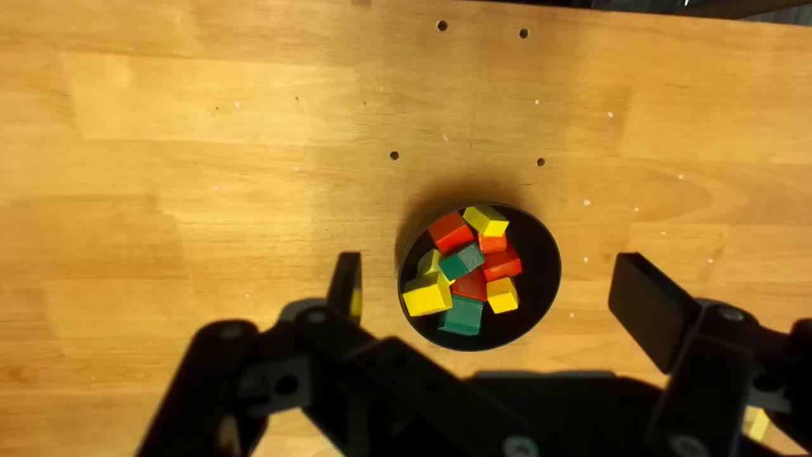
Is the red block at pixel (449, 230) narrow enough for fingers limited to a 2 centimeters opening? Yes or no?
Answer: No
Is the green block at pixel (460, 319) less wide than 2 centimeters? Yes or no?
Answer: No
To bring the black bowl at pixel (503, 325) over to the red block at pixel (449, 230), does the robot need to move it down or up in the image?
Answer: Up
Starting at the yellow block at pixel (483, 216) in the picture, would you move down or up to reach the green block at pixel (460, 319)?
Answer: Down
